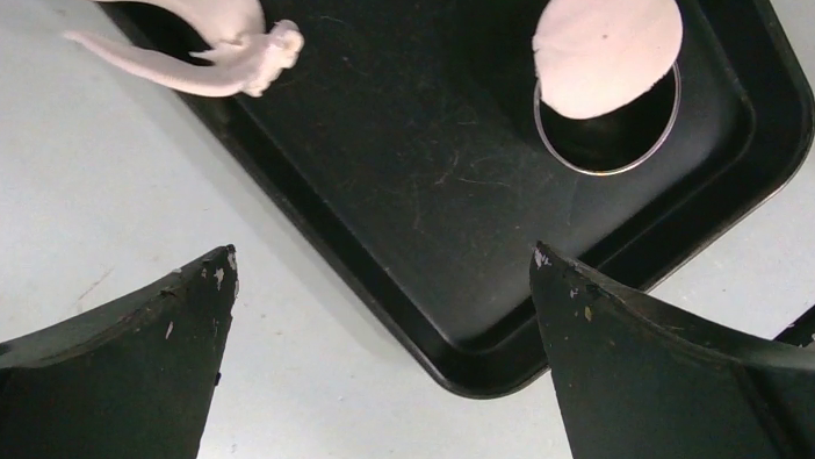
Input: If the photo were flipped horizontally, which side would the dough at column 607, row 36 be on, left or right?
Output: left
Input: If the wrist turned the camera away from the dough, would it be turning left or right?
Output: left
